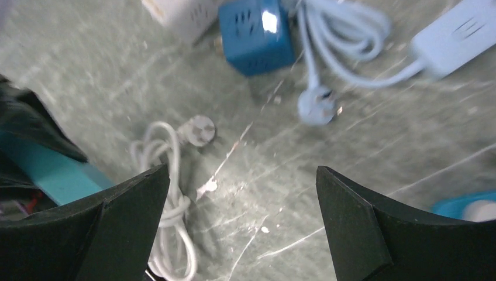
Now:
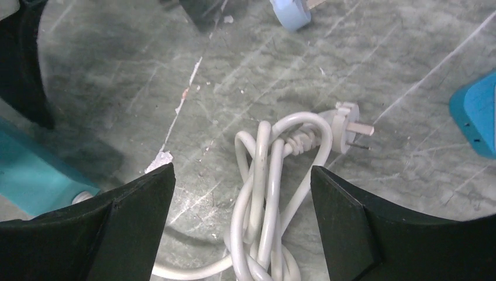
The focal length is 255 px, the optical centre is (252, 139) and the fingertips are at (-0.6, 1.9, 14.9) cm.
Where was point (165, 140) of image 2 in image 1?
[215, 173]
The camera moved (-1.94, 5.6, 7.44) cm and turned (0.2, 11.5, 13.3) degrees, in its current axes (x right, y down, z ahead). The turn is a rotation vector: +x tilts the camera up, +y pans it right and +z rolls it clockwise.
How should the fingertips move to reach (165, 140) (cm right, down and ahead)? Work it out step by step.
In image 1: (215, 173)
Lens distortion: small
With the camera's turn undone = (215, 173) rotated by (-0.2, -11.5, -13.3) degrees = (170, 190)
Parallax in y = 190 - 140 = 50 px
Pixels from centre = 190 - 139 = 51 px
Depth = (focal length * move down - pixels from centre * move ahead) / parallax = (255 * 5.6 - 51 * 7.44) / 50 = (1428 - 379.44) / 50 = 1048.56 / 50 = 21.0 cm
Right of the camera = (x - centre x) * depth / focal length = (165 - 252) * 21.0 / 255 = -7.2 cm
Down from the camera = (y - centre y) * depth / focal length = (140 - 139) * 21.0 / 255 = 0.1 cm
From the fingertips = (right, down, depth) - fingertips = (-7.2, 0.1, 21.0) - (-0.6, 1.9, 14.9) = (-6.6, -1.8, 6.1) cm
Would closing now pinch that exact spot? no
